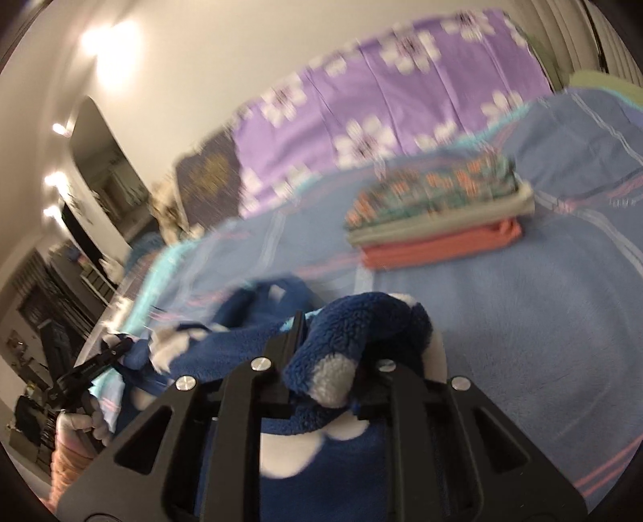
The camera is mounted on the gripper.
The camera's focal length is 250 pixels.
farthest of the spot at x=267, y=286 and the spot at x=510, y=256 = spot at x=267, y=286
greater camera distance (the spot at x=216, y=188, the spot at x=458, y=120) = spot at x=216, y=188
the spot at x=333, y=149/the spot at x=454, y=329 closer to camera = spot at x=454, y=329
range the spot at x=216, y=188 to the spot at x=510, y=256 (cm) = 126.4
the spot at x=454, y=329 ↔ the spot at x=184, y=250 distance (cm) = 88.5
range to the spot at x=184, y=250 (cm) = 81.2
